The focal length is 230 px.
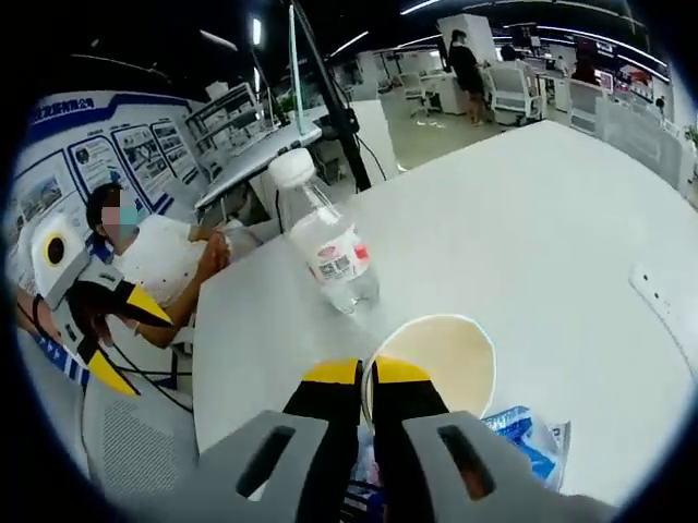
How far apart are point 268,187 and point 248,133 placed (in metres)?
3.537

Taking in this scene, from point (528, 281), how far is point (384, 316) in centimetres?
16.9

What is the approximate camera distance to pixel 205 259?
0.644 m

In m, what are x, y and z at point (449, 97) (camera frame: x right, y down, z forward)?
(1.550, -2.708, 3.066)

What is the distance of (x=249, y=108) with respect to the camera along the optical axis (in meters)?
3.636

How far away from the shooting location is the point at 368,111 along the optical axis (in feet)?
5.201

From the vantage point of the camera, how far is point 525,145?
426mm

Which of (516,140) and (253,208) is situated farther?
(253,208)

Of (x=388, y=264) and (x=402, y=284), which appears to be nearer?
(x=402, y=284)

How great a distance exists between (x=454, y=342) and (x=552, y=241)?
24.6 centimetres

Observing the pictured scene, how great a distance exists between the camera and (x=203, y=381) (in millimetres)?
229

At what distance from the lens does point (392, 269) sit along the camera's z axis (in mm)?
283

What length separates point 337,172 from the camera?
6.984 feet

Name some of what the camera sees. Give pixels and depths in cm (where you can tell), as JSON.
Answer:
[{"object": "white table", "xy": [567, 218]}, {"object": "water bottle", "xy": [327, 245]}, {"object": "blue packet", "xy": [529, 436]}, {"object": "paper cup", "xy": [436, 354], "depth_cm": 10.8}]

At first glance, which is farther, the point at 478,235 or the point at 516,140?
the point at 516,140

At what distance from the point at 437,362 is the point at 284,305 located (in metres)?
0.234

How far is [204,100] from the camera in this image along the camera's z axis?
3.142 m

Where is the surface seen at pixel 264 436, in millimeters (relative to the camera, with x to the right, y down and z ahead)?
(-26, 49, 44)
